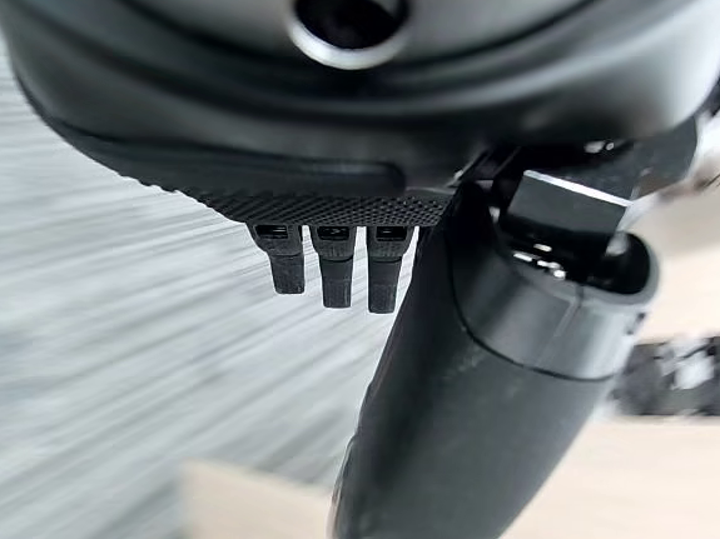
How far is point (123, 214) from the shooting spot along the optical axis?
2.023 feet

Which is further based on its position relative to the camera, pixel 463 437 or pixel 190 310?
pixel 190 310

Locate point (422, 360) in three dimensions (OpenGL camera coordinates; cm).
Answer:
(1.1, -1.6, -6.4)

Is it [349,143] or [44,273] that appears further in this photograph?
[44,273]

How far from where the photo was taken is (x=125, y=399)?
0.57 metres

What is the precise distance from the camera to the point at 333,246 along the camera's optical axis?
0.480ft

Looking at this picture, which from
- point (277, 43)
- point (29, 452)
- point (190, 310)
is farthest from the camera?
point (190, 310)

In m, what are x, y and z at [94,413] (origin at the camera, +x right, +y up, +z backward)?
(-0.378, -0.206, -0.540)

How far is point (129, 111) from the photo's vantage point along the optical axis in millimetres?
55

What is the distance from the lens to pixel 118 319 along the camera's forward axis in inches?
22.94

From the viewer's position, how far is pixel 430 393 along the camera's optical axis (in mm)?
63

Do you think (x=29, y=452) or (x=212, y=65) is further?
(x=29, y=452)

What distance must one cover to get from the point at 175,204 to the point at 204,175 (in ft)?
2.22

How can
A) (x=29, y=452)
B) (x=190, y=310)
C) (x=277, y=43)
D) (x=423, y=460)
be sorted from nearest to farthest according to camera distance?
(x=277, y=43)
(x=423, y=460)
(x=29, y=452)
(x=190, y=310)

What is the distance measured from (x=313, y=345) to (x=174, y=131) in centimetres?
75.5

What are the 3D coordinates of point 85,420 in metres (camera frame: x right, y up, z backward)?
(-0.385, -0.213, -0.532)

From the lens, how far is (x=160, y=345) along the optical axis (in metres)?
0.61

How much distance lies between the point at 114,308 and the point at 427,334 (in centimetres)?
64.6

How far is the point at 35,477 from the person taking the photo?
1.595ft

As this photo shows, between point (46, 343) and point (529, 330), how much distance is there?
658 mm

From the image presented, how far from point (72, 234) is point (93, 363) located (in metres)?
0.19

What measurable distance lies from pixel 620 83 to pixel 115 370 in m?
0.68

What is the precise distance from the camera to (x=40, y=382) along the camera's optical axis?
51.1cm
